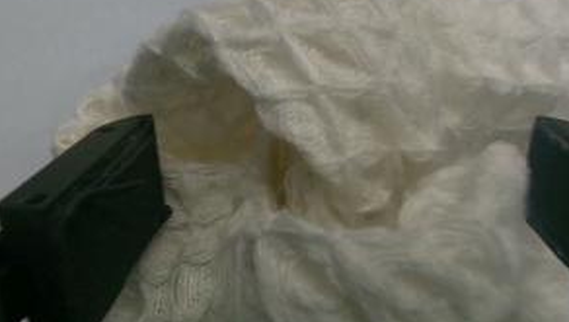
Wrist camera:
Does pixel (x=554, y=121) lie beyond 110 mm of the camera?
No
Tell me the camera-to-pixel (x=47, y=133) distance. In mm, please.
143 mm
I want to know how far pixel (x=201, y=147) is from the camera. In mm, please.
95 mm
